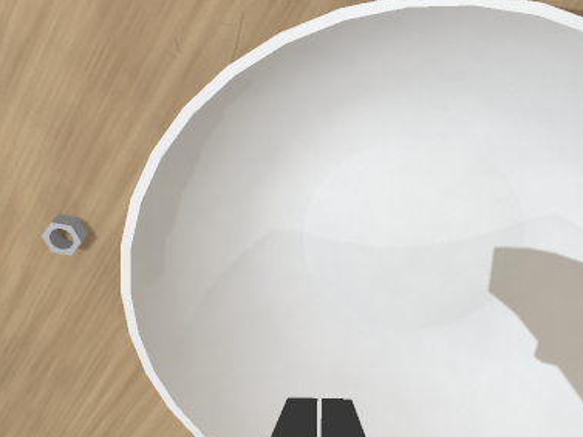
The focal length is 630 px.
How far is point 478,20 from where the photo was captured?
0.520 ft

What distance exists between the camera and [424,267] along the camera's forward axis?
0.767 ft

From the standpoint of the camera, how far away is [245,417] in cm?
23.2

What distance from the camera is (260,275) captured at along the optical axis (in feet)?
0.770

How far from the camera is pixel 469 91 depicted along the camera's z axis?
0.195m

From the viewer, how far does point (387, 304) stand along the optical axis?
0.243 m

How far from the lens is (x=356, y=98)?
199 millimetres
